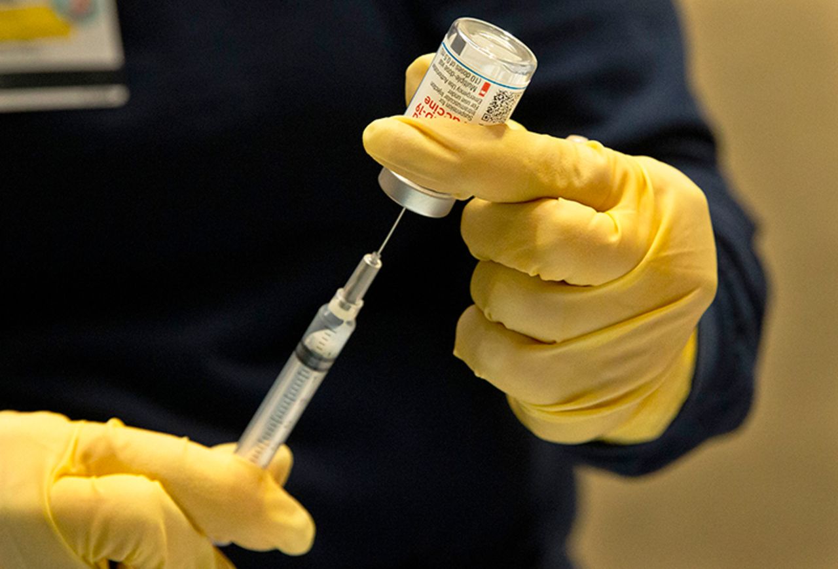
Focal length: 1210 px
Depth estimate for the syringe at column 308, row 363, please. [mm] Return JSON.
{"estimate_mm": 322}
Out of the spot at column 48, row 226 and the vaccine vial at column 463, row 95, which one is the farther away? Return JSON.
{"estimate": "spot at column 48, row 226"}
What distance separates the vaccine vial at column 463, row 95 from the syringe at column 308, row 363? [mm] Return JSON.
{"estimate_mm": 91}
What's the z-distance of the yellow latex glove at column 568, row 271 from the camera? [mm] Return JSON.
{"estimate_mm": 292}
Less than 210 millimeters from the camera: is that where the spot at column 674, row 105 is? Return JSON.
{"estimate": false}
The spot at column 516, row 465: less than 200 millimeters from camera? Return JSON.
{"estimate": false}
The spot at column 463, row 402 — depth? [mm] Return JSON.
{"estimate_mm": 392}
